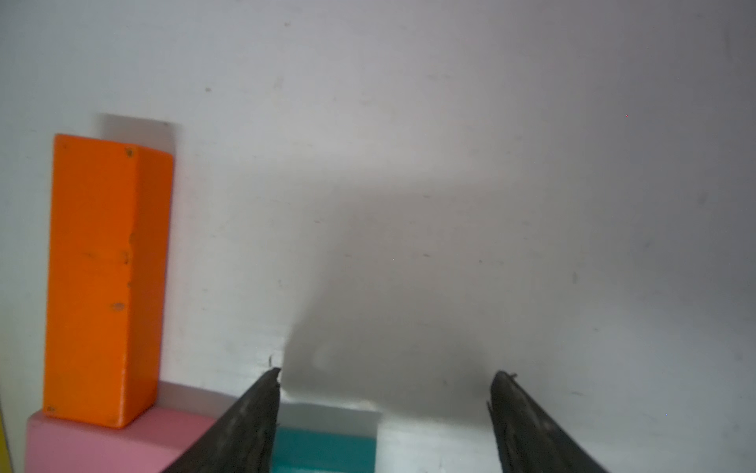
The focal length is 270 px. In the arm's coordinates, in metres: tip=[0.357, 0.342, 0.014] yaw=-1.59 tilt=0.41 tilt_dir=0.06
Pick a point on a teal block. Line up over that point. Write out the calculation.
Teal block: at (322, 451)
Spot straight below the gripper: (391, 383)
Error right in the image ≈ -0.024 m
Error up in the image ≈ -0.019 m
Image right, in the arm's axes = (cos(yaw), sin(yaw)) = (cos(-1.59), sin(-1.59)) = (-0.019, -1.000)
Image up, in the arm's axes = (-sin(yaw), cos(yaw)) = (1.000, -0.019)
Move = error right · image right + error up · image up = -0.024 · (-0.019, -1.000) + (-0.019) · (1.000, -0.019) = (-0.019, 0.024) m
Target = tip + move = (0.357, 0.342) + (-0.019, 0.024) = (0.338, 0.366) m
Distance to move = √((-0.019)² + 0.024²) = 0.031 m
Lined up already (within 0.02 m)? 0.031 ≥ 0.02, so no
